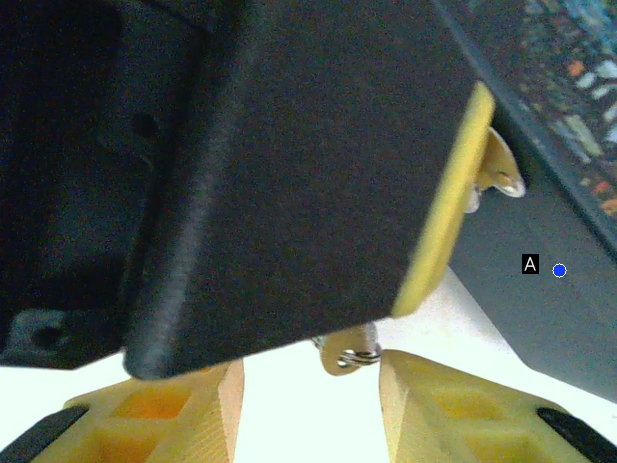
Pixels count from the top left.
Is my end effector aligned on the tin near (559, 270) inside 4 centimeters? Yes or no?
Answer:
No.
